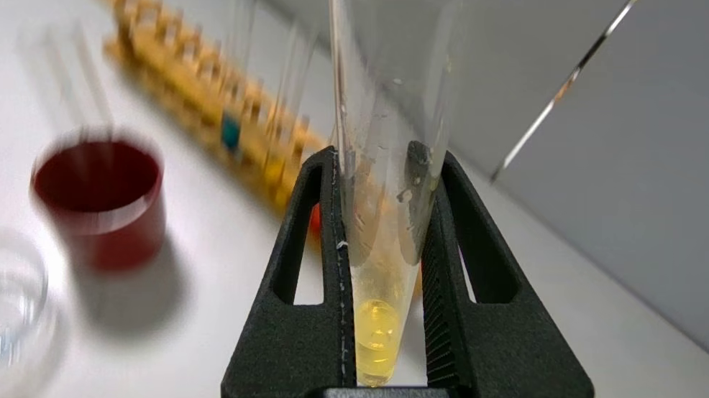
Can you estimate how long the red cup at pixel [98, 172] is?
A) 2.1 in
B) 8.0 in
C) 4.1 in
C

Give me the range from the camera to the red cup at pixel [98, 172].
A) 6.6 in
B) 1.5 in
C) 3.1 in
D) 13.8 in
D

